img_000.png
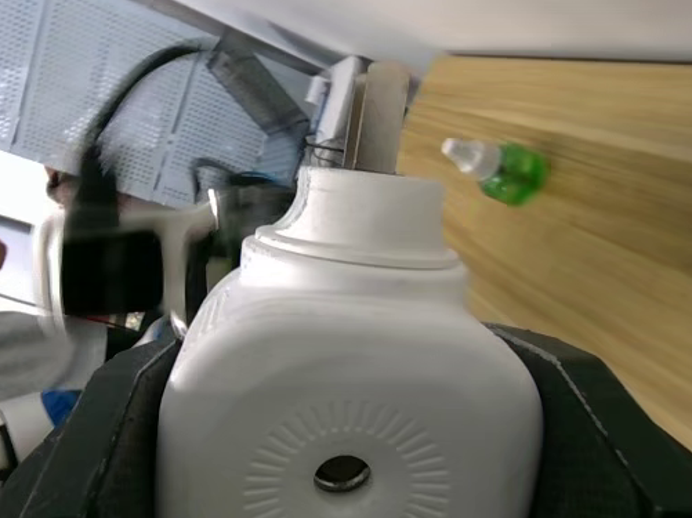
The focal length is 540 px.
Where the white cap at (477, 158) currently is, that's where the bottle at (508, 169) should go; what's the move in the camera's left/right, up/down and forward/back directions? left by 2.7 cm, up by 0.7 cm, back by 0.5 cm
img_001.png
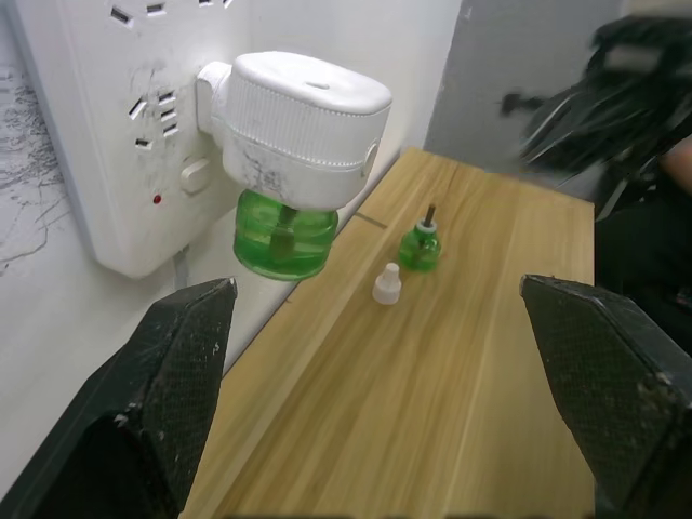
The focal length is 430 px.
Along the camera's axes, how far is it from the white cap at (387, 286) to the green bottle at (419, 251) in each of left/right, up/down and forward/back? right by 3.7 cm, up by 3.3 cm, forward by 4.0 cm
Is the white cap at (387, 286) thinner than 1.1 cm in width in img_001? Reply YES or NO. NO
